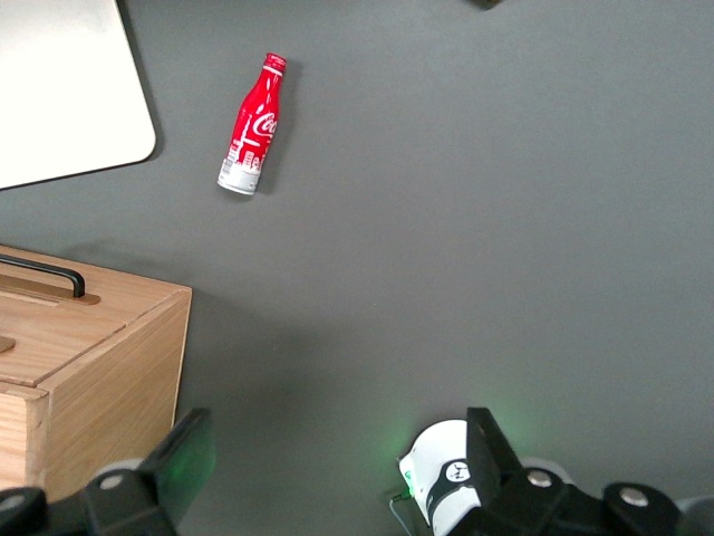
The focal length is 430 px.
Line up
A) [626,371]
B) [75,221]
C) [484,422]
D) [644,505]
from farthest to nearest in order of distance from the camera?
[626,371] > [75,221] > [484,422] > [644,505]

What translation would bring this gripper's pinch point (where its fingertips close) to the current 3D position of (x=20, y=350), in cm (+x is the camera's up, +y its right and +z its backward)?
(-2.2, -30.7, -24.0)

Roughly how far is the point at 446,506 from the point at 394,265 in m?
0.352

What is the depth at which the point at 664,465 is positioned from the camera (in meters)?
0.737

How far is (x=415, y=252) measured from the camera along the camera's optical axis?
0.649 metres

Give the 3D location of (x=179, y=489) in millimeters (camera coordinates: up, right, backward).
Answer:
(-60, -50, -116)

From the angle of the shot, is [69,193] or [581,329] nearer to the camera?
[69,193]

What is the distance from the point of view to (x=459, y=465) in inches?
25.69

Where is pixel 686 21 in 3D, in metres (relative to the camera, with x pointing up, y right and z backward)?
(0.334, 0.438, -0.577)

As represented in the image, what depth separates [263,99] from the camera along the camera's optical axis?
0.563 metres

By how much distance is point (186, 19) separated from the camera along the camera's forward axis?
22.60 inches

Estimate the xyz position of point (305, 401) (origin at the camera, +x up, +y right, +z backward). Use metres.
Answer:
(-0.217, -0.093, -0.703)

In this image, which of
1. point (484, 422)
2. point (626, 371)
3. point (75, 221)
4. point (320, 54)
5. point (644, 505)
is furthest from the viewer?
point (626, 371)

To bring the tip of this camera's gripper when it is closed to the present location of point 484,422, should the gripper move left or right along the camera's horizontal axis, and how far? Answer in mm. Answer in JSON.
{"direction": "right", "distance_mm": 46}

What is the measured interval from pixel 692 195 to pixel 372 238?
478 mm

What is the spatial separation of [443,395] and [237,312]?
1.174 feet

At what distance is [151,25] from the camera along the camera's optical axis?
0.576 m

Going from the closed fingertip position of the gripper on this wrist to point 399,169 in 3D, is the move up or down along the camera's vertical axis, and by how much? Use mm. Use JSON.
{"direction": "up", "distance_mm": 197}

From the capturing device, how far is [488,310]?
670 mm

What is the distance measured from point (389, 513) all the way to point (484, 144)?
0.641 meters

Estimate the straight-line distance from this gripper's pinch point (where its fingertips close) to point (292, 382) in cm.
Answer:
56.6

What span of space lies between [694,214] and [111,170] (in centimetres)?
86.4

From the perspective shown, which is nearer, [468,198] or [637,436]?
[468,198]

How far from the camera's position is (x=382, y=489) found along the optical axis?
0.746 m

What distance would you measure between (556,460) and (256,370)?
1.746 ft

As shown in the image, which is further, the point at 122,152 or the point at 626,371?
the point at 626,371

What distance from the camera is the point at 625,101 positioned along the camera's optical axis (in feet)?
1.967
